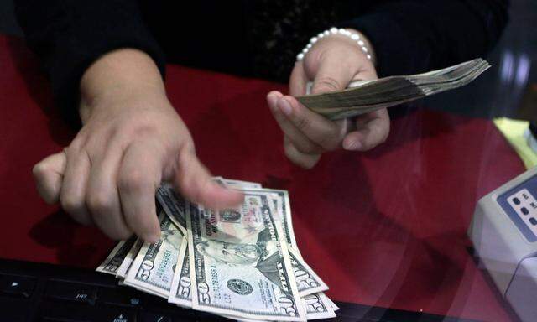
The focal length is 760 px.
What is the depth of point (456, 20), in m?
0.739
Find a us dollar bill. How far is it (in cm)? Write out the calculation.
Location: (297, 261)
Endpoints: (166, 212), (327, 286)
Apparent span = √((327 − 166)² + (286 − 212)²) = 177 px
Physical span ≈ 12.4 cm
Distance from the camera = focal length × physical span ÷ apparent span = 760 × 12.4 ÷ 177 = 53.2 cm
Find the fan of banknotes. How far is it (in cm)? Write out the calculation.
Location: (390, 90)
Endpoints: (306, 106), (489, 66)
Apparent span = √((489 − 306)² + (106 − 66)²) = 187 px
Physical span ≈ 11.8 cm
Distance from the camera = focal length × physical span ÷ apparent span = 760 × 11.8 ÷ 187 = 48.0 cm
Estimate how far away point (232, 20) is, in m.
0.785
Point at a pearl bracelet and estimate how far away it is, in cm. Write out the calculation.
Location: (335, 32)
Endpoints: (296, 55), (362, 40)
Apparent span = √((362 − 296)² + (55 − 40)²) = 68 px
Physical span ≈ 5.9 cm
Distance from the camera = focal length × physical span ÷ apparent span = 760 × 5.9 ÷ 68 = 65.9 cm
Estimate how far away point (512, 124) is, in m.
0.683
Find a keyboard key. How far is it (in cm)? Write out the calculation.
Location: (71, 292)
Endpoints: (46, 288), (96, 295)
Apparent span = √((96 − 46)² + (295 − 288)²) = 50 px
Physical span ≈ 3.1 cm
Distance from the camera = focal length × physical span ÷ apparent span = 760 × 3.1 ÷ 50 = 47.1 cm
